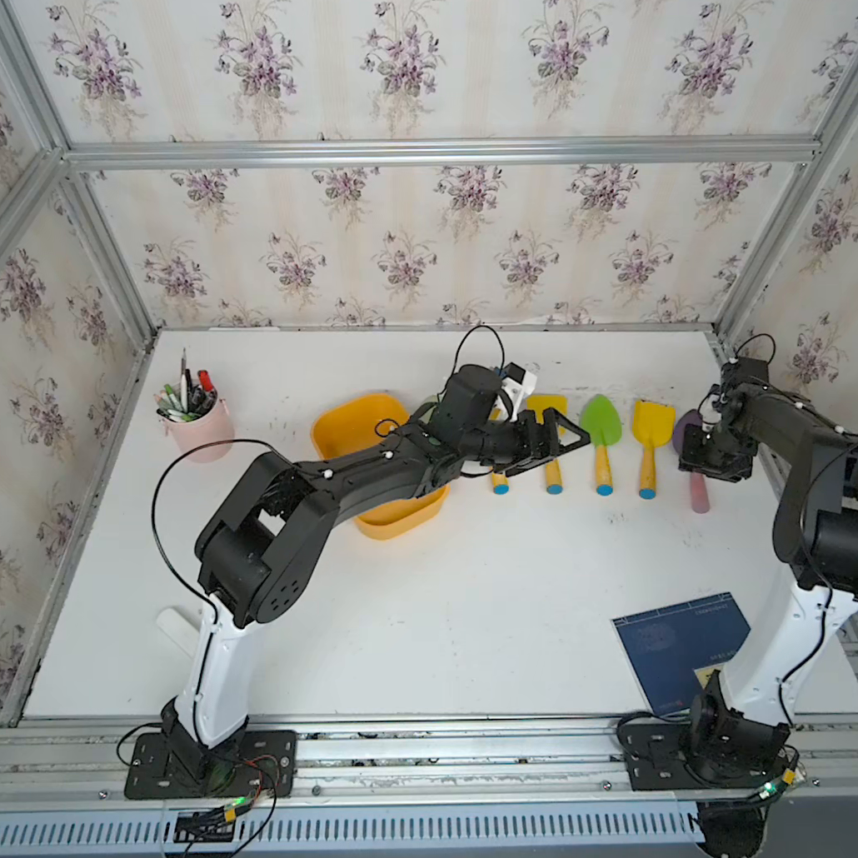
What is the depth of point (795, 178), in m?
1.013
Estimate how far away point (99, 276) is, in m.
1.115
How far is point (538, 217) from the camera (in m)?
1.100
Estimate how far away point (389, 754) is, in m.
0.763
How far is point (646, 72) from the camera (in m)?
0.907
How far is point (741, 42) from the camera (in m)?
0.877
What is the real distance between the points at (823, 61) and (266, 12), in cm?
80.5
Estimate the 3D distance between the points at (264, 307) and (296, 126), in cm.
38.8
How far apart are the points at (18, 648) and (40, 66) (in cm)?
83.4
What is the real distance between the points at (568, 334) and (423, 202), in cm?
41.9
